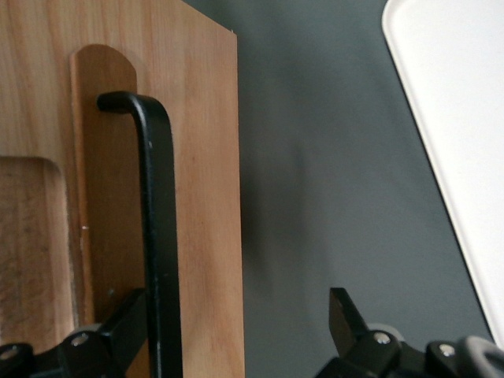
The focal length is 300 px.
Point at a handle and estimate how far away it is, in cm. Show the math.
Pixel: (150, 114)
Edges: (129, 92), (181, 355)
Size in pixels = √((181 − 129)² + (355 − 92)²) = 268 px
Physical size ≈ 11.2 cm
Depth = focal length × physical size ÷ size in pixels = 300 × 11.2 ÷ 268 = 12.5 cm
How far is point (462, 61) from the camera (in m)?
0.276
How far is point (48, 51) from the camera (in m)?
0.122
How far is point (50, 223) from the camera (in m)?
0.129
